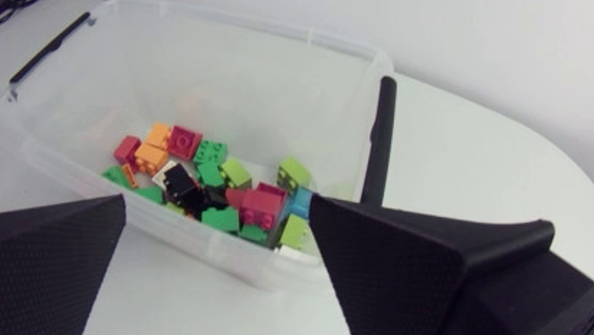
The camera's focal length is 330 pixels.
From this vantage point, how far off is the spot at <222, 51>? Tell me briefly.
I'd estimate 27.5 centimetres.
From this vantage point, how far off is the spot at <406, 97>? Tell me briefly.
I'd estimate 47.8 centimetres.
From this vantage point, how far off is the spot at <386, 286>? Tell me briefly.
I'd estimate 7.2 centimetres.
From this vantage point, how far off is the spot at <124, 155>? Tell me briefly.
I'd estimate 32.5 centimetres.
